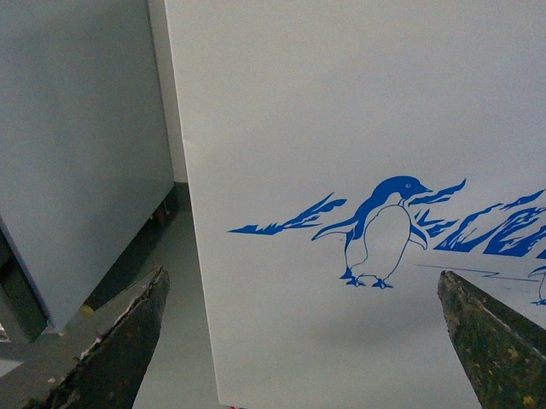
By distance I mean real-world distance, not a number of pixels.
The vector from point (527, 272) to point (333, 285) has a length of 18.7cm.
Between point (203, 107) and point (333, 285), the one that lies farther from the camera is point (333, 285).
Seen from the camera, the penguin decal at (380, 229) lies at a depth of 32.5cm.
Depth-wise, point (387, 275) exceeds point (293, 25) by 11.3cm.
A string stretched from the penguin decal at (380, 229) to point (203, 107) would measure 19.6cm.
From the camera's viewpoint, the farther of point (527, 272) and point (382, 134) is point (527, 272).
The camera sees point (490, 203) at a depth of 29.4cm.
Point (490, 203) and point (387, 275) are 11.8cm apart.
